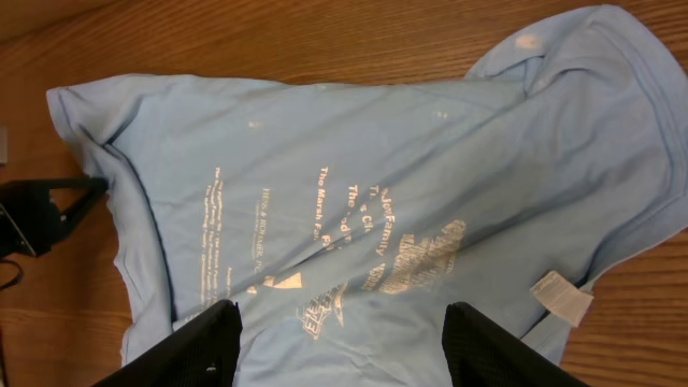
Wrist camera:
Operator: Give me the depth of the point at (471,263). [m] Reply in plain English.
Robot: 0.295 m or so.
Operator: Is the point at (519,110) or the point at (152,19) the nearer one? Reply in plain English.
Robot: the point at (519,110)
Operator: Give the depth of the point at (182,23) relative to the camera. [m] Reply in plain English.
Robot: The point at (182,23) sits about 0.379 m away.
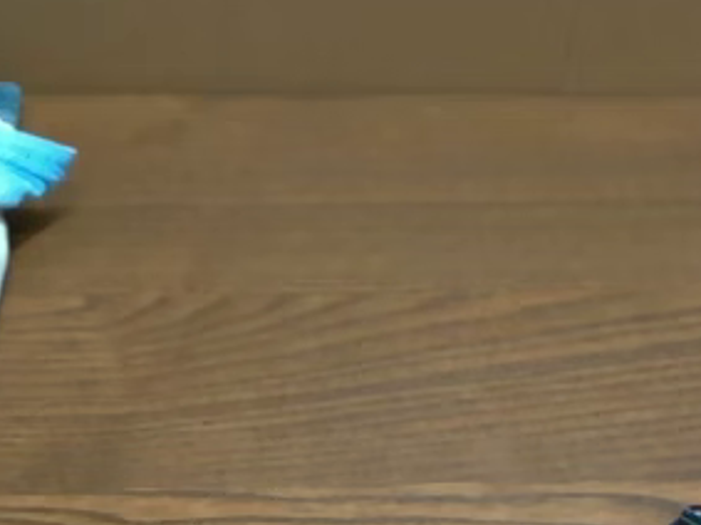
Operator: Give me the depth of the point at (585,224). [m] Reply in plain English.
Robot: 0.466 m or so.
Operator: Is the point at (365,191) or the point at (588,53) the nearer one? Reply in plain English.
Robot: the point at (365,191)
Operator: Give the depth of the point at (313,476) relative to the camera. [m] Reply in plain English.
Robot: The point at (313,476) sits about 0.302 m away.
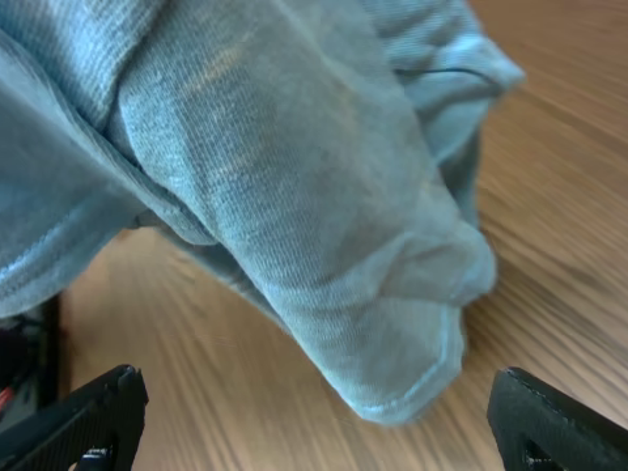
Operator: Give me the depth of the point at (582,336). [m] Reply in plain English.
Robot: 0.267 m or so.
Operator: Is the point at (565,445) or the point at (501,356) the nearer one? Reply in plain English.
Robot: the point at (565,445)
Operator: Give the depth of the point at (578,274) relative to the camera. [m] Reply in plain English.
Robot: The point at (578,274) sits about 0.286 m away.
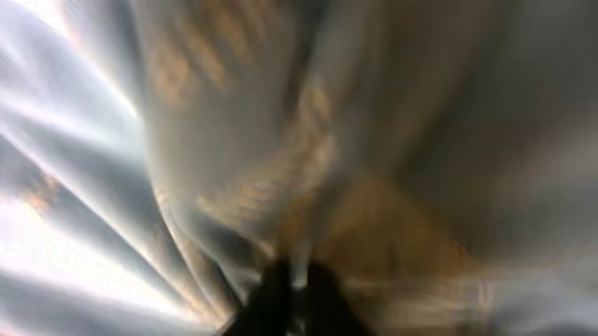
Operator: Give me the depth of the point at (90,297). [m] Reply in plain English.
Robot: 0.124 m or so.
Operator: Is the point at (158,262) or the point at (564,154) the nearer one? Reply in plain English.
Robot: the point at (564,154)
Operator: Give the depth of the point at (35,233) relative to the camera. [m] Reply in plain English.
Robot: The point at (35,233) sits about 0.115 m away.
